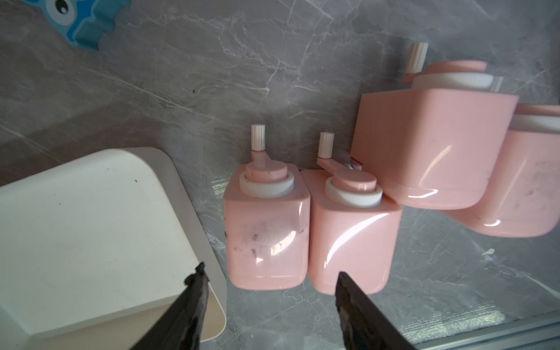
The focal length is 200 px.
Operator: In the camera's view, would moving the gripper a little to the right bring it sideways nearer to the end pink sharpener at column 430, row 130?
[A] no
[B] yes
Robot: B
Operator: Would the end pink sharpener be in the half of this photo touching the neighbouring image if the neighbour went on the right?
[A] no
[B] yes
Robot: B
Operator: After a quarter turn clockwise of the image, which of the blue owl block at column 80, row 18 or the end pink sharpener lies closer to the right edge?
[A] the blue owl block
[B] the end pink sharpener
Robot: A
